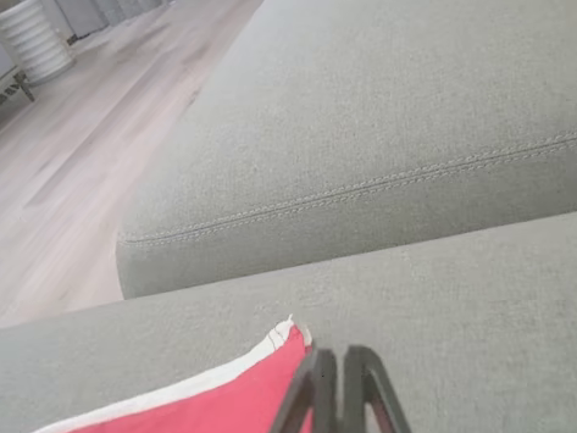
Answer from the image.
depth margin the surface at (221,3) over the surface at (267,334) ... 2928 millimeters
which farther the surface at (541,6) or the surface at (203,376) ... the surface at (541,6)
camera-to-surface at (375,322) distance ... 292 millimeters
